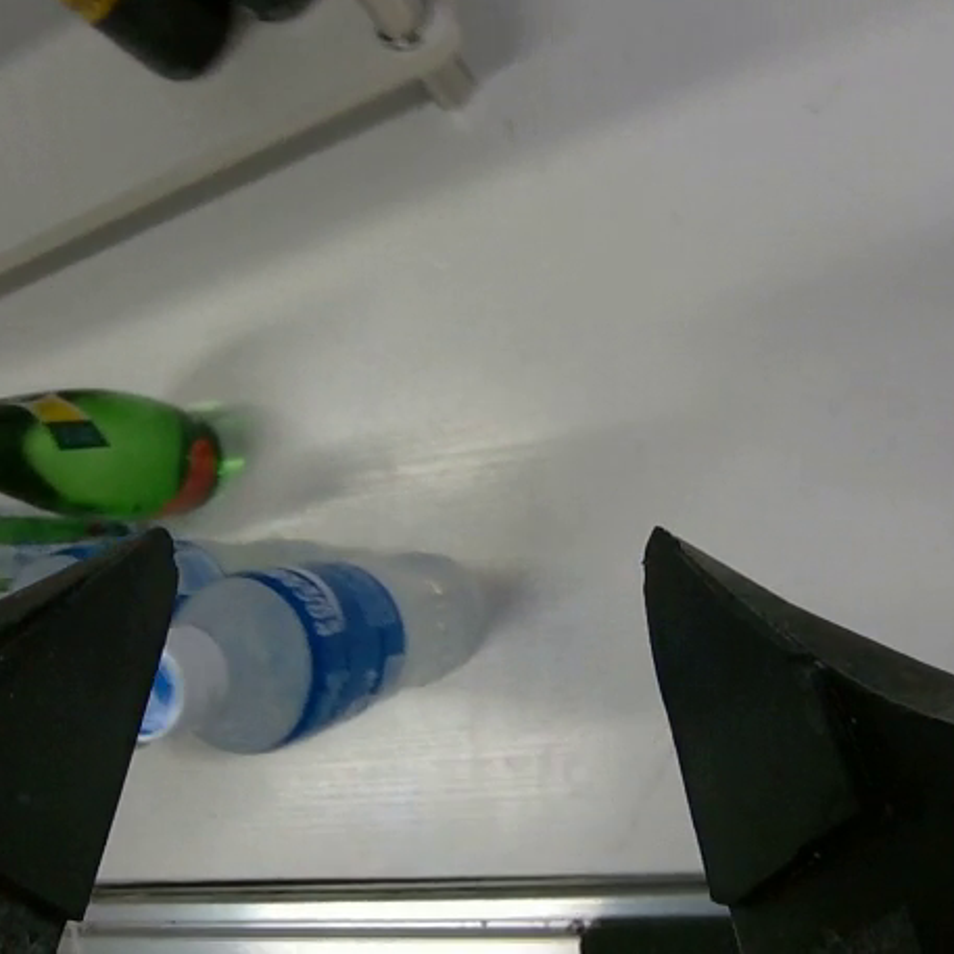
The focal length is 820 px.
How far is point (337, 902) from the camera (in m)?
0.423
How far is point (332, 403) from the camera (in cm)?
44.8
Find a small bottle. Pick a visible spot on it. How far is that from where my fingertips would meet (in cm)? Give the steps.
Where the fingertips would meet: at (405, 551), depth ≈ 14.9 cm
Small bottle: at (109, 454), depth ≈ 38.3 cm
Forward = object depth - fingertip depth = 38.3 - 14.9 = 23.4 cm
Right of the fingertips ≈ -14.7 cm
Down from the fingertips ≈ -1.6 cm
Total distance = sqrt(forward^2 + right^2 + down^2) = sqrt(23.4^2 + (-14.7)^2 + (-1.6)^2) = 27.7 cm
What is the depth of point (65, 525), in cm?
42.6
